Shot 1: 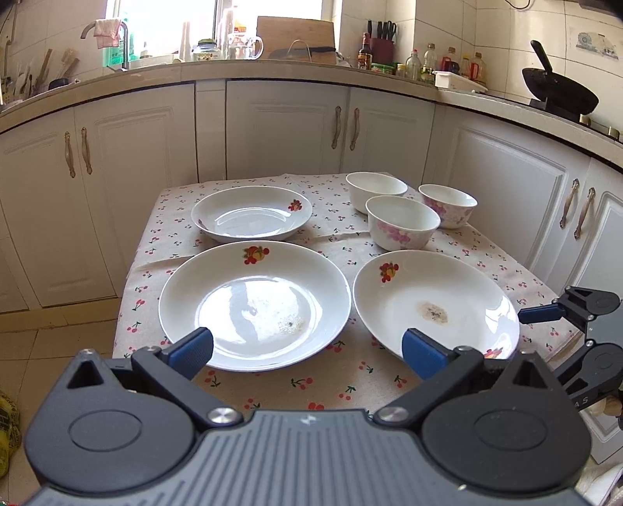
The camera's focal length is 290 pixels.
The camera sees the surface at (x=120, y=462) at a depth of 0.037 m.
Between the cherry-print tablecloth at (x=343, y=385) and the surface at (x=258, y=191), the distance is 0.368 m.
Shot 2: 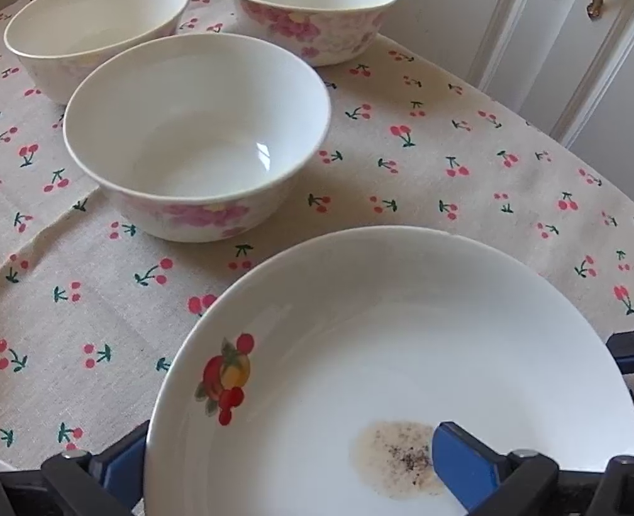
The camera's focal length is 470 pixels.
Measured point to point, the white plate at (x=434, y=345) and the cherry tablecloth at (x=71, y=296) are 0.150 m apart.
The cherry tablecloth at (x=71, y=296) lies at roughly 0.178 m from the camera.
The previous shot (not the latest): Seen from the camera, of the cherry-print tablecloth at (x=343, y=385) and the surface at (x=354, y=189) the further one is the surface at (x=354, y=189).
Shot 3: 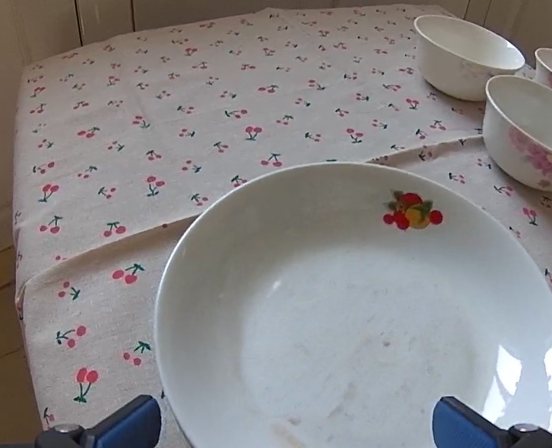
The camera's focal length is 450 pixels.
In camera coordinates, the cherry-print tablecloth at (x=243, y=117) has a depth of 0.345 m.
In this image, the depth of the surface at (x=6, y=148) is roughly 0.682 m.
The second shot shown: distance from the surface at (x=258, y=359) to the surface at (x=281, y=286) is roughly 0.026 m
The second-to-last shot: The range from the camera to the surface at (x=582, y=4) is 0.482 m.
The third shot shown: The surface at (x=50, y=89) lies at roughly 0.374 m from the camera.
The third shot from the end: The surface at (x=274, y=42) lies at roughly 0.957 m from the camera.
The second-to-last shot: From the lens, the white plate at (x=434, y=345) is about 0.171 m away.
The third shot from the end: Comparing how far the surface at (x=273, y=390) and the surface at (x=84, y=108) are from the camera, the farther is the surface at (x=84, y=108).
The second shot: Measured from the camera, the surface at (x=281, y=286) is 0.159 m away.
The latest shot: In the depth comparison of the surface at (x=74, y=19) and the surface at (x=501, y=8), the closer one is the surface at (x=74, y=19).
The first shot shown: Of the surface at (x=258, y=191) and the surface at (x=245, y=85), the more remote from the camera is the surface at (x=245, y=85).
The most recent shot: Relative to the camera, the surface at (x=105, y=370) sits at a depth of 0.199 m.
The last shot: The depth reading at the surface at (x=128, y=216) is 0.269 m.
